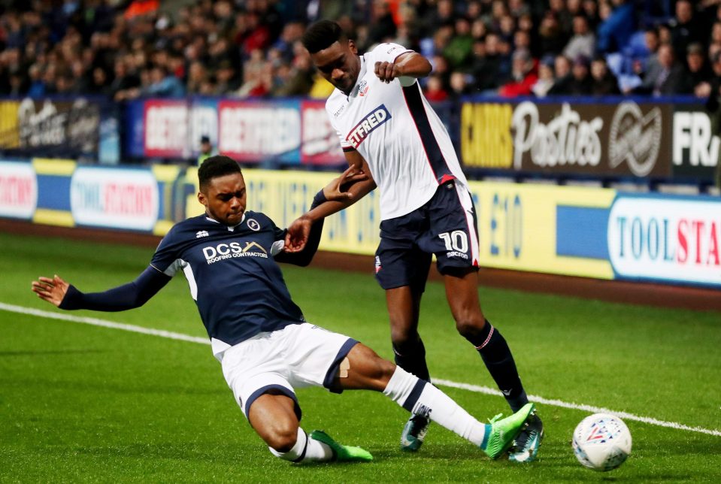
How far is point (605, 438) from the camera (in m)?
11.531
